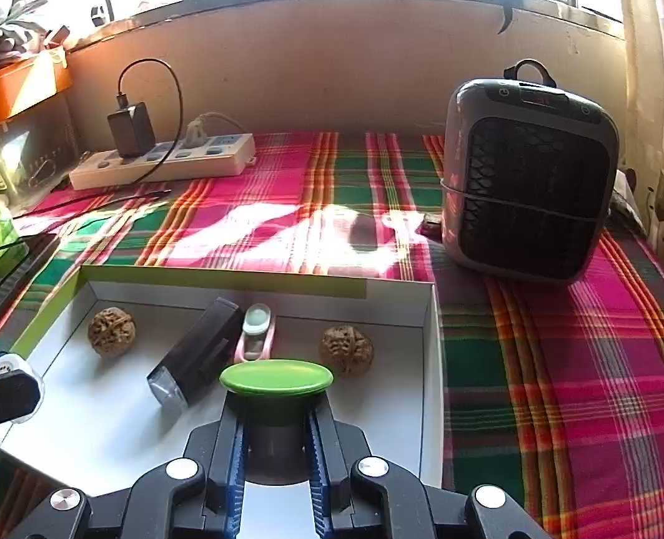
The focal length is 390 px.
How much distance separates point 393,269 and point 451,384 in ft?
0.328

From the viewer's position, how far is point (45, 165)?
483mm

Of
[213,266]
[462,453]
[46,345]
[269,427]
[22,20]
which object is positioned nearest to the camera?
[269,427]

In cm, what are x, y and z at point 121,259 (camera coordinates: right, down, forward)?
(-18.1, -1.1, 29.7)

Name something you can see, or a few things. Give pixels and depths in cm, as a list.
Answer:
- charger [132, 131]: 40.7 cm
- plaid cloth [587, 378]: 19.2 cm
- grey fan heater [528, 182]: 20.9 cm

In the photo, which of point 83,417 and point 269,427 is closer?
point 269,427

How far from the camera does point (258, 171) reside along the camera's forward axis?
16.41 inches

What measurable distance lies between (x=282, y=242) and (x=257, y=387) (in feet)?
0.690

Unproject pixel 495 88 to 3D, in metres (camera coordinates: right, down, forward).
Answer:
(0.100, -0.106, 0.195)

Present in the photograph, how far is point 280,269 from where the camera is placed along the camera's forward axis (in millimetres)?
277

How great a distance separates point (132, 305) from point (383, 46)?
441mm

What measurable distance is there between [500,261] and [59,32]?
666mm

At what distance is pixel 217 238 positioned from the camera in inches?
12.23

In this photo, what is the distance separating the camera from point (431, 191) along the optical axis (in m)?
0.370

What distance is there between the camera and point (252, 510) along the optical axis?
5.68 inches

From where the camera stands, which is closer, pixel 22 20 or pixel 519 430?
pixel 519 430

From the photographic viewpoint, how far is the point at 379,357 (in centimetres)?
21.0

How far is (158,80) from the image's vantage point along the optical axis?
1.656ft
